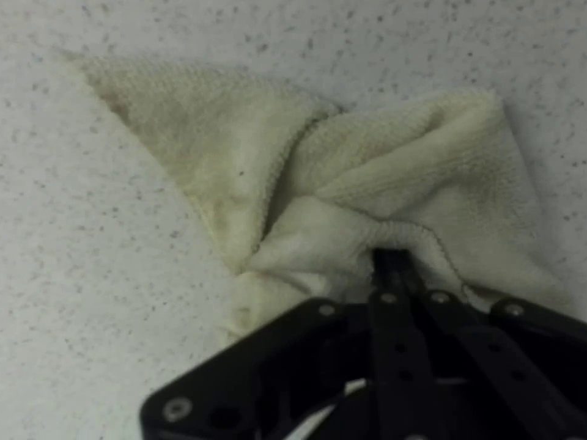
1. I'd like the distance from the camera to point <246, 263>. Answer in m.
0.164 m
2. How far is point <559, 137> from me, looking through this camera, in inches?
6.2 in
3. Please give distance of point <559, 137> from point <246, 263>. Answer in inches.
4.8 in
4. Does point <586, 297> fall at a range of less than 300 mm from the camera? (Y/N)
Y
